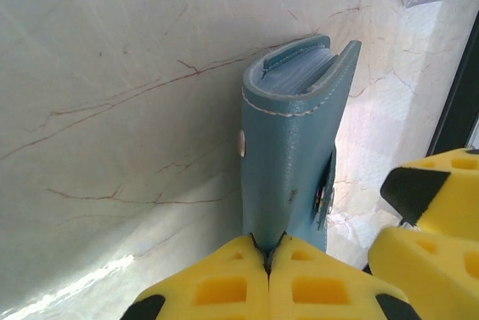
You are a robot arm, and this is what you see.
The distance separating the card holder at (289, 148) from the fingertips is 36mm.
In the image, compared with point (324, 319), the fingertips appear higher.
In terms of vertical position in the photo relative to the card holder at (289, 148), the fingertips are further down.
